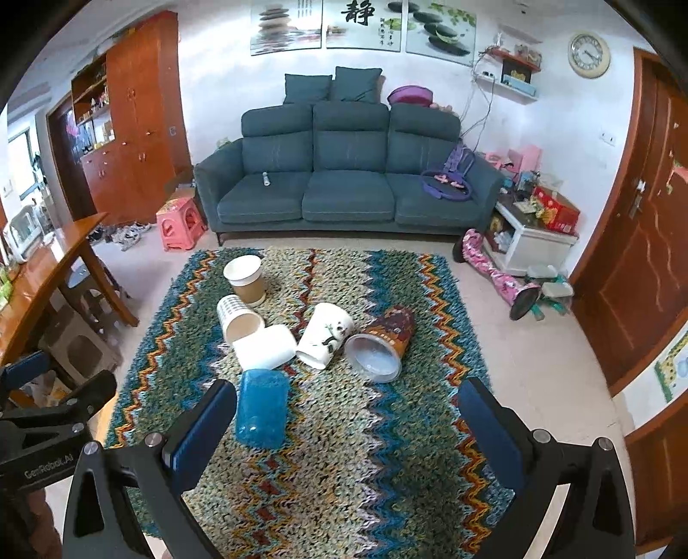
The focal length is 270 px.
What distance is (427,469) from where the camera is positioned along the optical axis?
0.974ft

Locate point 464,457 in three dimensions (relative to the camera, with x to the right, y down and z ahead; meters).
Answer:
(0.166, 0.219, 0.306)

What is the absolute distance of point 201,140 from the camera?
1828 millimetres

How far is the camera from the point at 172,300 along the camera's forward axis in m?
0.498

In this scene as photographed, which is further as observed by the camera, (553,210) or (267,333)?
(553,210)

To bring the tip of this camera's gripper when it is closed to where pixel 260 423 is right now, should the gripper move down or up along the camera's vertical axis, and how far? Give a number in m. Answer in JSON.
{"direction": "down", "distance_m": 0.115}

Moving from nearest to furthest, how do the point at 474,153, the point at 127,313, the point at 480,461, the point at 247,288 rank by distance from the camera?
1. the point at 480,461
2. the point at 247,288
3. the point at 127,313
4. the point at 474,153

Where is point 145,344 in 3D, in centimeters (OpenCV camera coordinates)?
(-40.4, 8.2, 41.4)

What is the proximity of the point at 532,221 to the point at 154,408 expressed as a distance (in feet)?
6.497

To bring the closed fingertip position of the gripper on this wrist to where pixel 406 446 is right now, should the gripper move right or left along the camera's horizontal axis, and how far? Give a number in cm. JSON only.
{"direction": "right", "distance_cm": 8.0}

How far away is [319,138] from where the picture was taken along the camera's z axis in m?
1.725

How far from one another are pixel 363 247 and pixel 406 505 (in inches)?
58.94

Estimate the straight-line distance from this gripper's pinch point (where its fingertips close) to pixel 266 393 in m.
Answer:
0.241

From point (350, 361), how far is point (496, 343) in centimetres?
115.6

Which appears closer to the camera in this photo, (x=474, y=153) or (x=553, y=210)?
(x=553, y=210)

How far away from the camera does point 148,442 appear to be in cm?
6.1

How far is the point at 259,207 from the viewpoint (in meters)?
1.503

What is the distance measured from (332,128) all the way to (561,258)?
193.0cm

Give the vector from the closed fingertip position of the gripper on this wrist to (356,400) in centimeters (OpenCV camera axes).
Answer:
(1.1, 10.7, 24.3)

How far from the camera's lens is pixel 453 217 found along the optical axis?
1507mm

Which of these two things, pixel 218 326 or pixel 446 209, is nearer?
pixel 218 326

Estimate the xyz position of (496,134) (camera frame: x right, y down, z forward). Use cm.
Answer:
(130.8, -149.7, 172.6)

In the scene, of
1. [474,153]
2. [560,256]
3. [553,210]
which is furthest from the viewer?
[474,153]

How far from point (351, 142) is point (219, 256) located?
1594 mm

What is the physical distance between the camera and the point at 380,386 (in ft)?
1.282

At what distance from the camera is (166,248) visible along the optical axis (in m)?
1.733

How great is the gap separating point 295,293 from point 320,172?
5.367 feet
